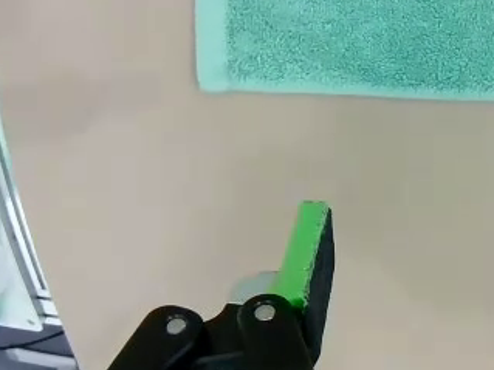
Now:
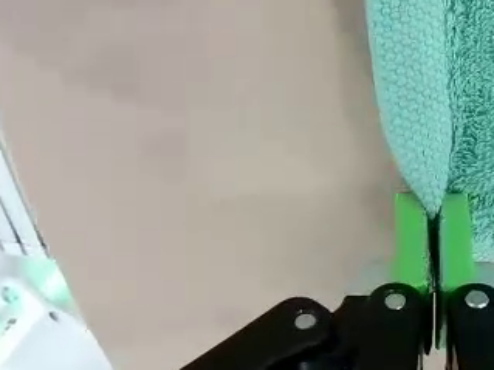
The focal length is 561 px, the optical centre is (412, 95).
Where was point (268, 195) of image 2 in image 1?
[136, 59]
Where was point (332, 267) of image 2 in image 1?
[165, 104]
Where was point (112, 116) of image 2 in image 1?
[60, 13]
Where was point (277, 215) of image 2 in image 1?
[139, 71]
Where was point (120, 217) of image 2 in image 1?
[52, 75]
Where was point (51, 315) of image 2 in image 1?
out of view
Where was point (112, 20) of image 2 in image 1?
out of view
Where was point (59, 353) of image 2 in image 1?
out of view
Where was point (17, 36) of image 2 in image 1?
out of view
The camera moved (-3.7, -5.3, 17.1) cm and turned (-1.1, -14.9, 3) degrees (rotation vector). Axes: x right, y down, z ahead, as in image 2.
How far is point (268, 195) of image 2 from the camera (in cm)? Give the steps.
Match in image 1: (136, 59)
Lens distortion: too large to triangulate
Estimated depth: about 17.0 cm
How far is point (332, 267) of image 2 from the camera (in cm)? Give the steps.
Match in image 1: (165, 104)
Lens distortion: too large to triangulate
Estimated depth: about 18.1 cm
